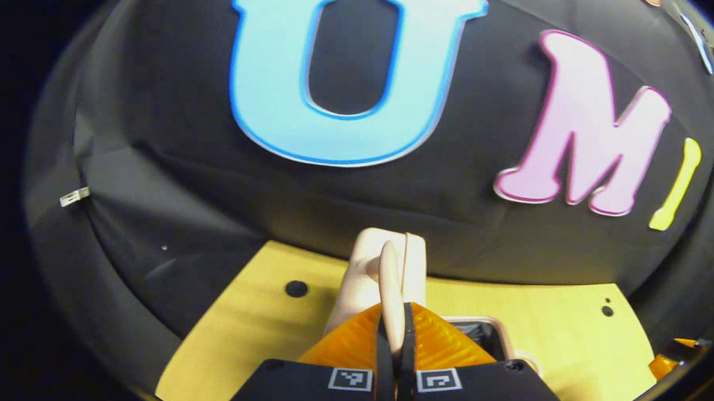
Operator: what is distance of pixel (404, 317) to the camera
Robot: 10.6 centimeters.
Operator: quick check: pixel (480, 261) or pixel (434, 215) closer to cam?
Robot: Pixel (434, 215).
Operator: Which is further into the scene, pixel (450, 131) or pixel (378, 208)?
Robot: Pixel (378, 208).
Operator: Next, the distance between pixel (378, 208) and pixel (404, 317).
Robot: 29.8 centimeters.
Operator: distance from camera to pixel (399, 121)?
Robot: 29.2 centimeters.
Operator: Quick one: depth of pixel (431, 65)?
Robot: 24.9 centimeters.
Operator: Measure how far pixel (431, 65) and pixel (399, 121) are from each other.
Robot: 9.0 centimeters.
